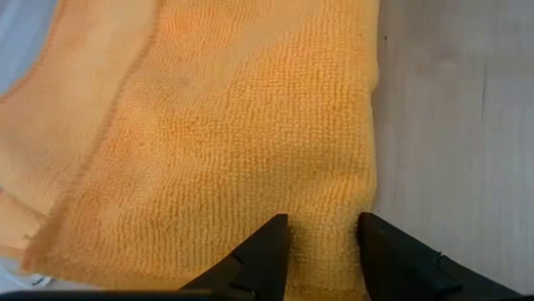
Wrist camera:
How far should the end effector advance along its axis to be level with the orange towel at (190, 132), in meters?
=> About 0.020m
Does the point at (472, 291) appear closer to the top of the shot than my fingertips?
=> No
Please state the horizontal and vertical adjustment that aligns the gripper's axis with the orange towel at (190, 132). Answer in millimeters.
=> Left 48mm, then up 31mm
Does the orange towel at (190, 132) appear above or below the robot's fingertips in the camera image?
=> Above
